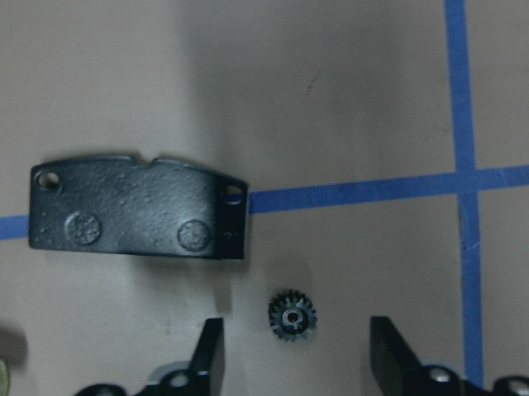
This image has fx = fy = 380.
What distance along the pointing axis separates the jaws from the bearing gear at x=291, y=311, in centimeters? 1.8 cm or so.
